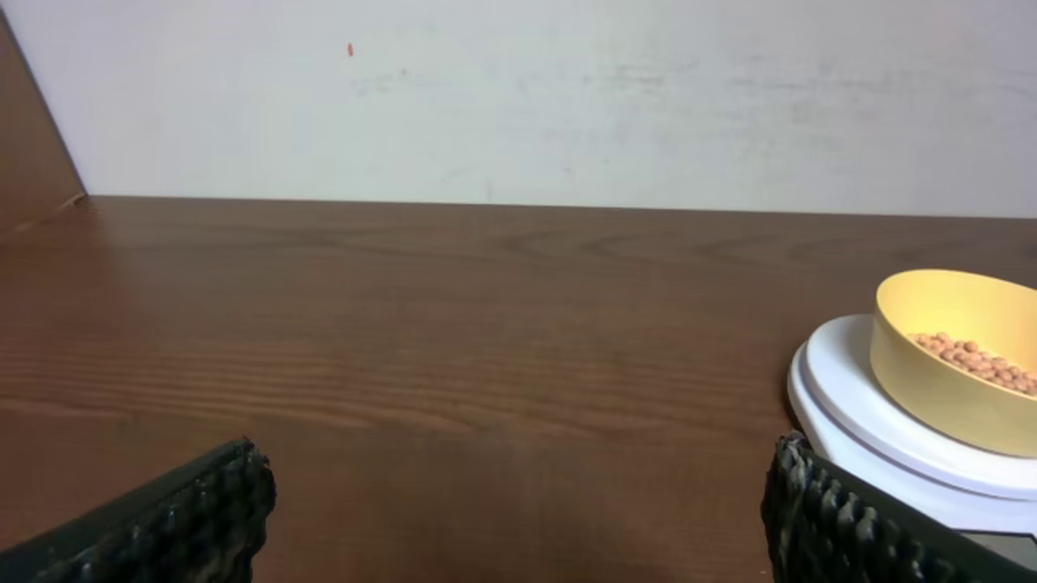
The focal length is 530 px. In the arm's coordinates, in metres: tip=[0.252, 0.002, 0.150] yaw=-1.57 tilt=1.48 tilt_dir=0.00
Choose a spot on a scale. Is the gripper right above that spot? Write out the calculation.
Scale: pixel (966, 485)
Spot straight below the gripper: below the image
Offset right in the image ≈ 0.219 m
Offset up in the image ≈ 0.106 m
Image right, in the arm's axes = (cos(yaw), sin(yaw)) = (cos(-1.57), sin(-1.57)) = (0.001, -1.000)
Image up, in the arm's axes = (-sin(yaw), cos(yaw)) = (1.000, 0.001)
Move = offset right × image right + offset up × image up = 0.219 × (0.001, -1.000) + 0.106 × (1.000, 0.001) = (0.106, -0.219) m
Goal = tip + move = (0.252, 0.002) + (0.106, -0.219) = (0.358, -0.217) m
Length of the move = √(0.106² + (-0.219)²) = 0.243 m
Lined up (within 0.02 m)? 0.243 ≥ 0.02, so no
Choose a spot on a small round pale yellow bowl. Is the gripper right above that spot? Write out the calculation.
Small round pale yellow bowl: pixel (974, 306)
Spot straight below the gripper: below the image
Offset right in the image ≈ 0.275 m
Offset up in the image ≈ 0.202 m
Image right, in the arm's axes = (cos(yaw), sin(yaw)) = (cos(-1.57), sin(-1.57)) = (0.001, -1.000)
Image up, in the arm's axes = (-sin(yaw), cos(yaw)) = (1.000, 0.001)
Move = offset right × image right + offset up × image up = 0.275 × (0.001, -1.000) + 0.202 × (1.000, 0.001) = (0.202, -0.275) m
Goal = tip + move = (0.252, 0.002) + (0.202, -0.275) = (0.454, -0.273) m
Length of the move = √(0.202² + (-0.275)²) = 0.341 m
Lined up (within 0.02 m)? 0.341 ≥ 0.02, so no
